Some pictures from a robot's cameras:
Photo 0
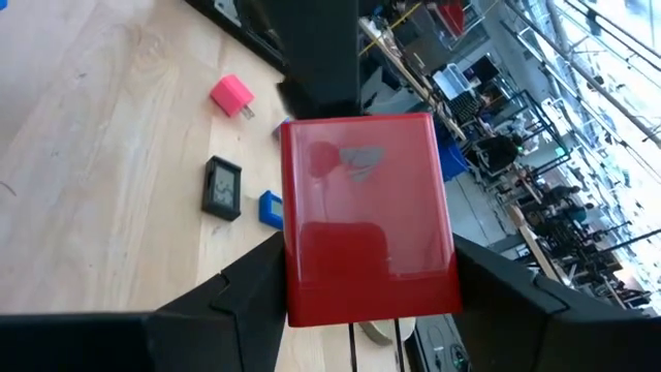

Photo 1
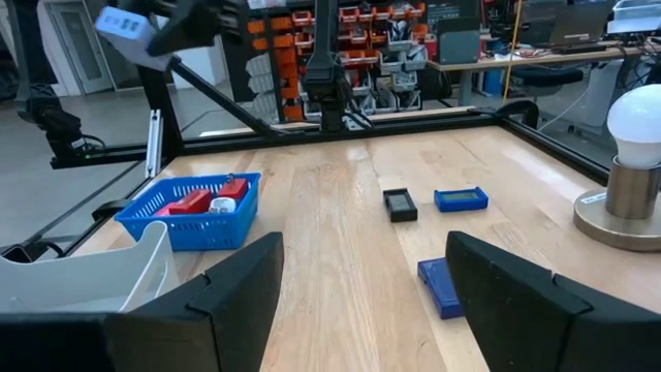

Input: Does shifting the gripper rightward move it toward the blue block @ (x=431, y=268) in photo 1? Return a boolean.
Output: True
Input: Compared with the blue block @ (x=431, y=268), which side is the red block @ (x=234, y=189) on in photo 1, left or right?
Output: Left
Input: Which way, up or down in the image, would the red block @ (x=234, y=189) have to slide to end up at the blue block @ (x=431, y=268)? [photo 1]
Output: Down
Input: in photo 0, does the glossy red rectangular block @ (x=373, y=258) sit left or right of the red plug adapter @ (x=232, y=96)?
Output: Right
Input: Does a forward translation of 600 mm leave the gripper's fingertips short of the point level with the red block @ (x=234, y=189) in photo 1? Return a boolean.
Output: False
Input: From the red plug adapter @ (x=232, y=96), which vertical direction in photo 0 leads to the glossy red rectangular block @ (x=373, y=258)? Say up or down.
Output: Down
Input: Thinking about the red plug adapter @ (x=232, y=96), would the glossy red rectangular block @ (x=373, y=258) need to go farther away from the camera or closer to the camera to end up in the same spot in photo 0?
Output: Farther
